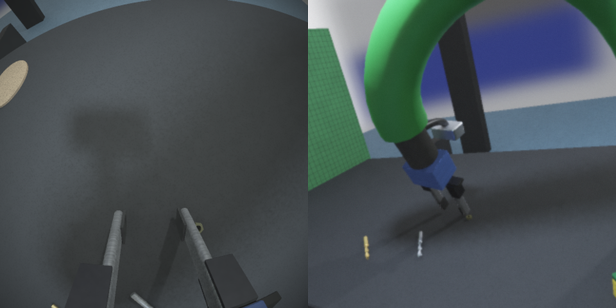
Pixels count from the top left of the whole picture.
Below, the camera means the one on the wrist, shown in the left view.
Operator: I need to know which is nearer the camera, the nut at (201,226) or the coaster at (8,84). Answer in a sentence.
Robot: The nut is nearer the lens.
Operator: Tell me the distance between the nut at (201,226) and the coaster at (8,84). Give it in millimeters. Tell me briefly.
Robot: Looks like 347mm.
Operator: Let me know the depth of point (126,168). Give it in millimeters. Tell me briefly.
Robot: Roughly 152mm.
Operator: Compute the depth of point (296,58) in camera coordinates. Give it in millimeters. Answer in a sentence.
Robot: Point (296,58) sits about 182mm away.
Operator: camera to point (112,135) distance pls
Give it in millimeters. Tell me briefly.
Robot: 160mm from the camera.
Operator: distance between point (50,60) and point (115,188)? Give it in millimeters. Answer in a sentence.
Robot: They're about 224mm apart.
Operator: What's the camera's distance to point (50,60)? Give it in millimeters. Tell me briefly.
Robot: 192mm.
